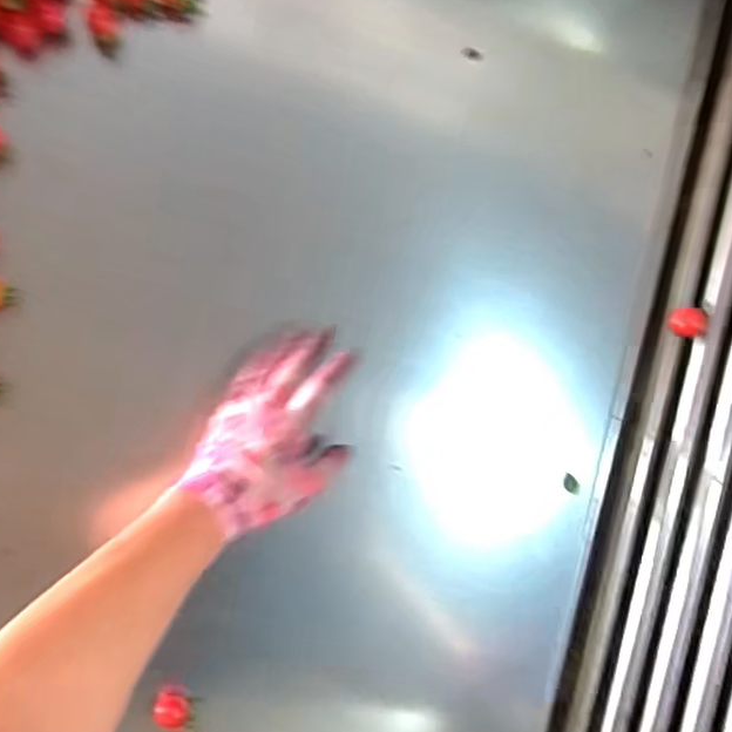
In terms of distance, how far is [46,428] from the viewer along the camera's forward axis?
684 millimetres

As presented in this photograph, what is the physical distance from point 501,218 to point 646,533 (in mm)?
335

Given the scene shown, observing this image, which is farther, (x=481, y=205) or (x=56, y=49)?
(x=481, y=205)

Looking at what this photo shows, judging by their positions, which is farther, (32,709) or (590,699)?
(590,699)

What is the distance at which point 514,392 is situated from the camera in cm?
73.7

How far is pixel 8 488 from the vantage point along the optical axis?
65.6 centimetres

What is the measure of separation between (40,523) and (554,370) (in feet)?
1.742

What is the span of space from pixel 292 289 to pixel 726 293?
0.427 m

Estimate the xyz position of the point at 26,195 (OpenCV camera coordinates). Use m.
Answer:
(-0.306, -0.154, 0.621)

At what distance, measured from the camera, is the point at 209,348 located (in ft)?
2.503

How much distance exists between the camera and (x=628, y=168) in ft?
2.177

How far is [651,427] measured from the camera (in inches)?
26.31

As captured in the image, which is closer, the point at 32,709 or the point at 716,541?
the point at 32,709

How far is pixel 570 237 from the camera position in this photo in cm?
69.6

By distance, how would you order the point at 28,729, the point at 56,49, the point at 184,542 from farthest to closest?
1. the point at 56,49
2. the point at 184,542
3. the point at 28,729

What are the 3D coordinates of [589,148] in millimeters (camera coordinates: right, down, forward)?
(211, -206, 678)

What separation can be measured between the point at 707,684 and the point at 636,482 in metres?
0.183

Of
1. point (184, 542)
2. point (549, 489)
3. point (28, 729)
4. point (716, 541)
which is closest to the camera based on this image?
point (28, 729)

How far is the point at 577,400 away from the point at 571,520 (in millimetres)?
116

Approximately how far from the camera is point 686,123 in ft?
2.193

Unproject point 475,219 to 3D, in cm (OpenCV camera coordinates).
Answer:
(11.3, -15.1, 73.5)

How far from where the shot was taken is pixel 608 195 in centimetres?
67.3

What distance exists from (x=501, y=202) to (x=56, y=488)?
0.531 m
